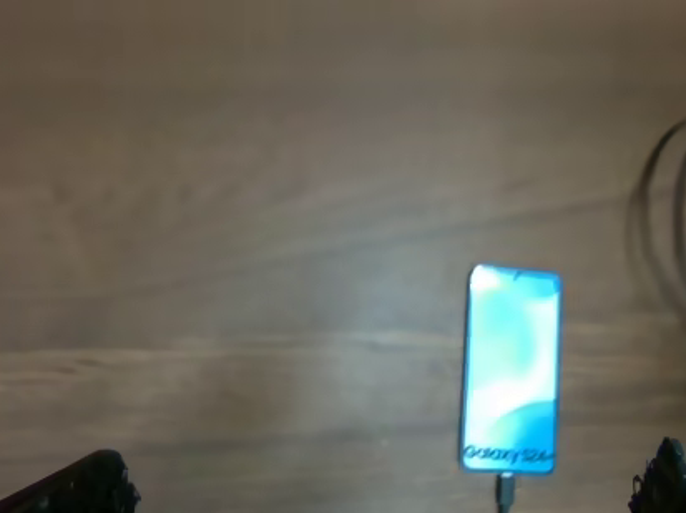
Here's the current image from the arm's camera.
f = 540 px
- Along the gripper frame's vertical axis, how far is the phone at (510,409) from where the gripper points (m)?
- Down by 0.195 meters
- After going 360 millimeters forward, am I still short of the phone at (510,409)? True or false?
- False
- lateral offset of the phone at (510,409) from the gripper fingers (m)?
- Right by 0.090 meters
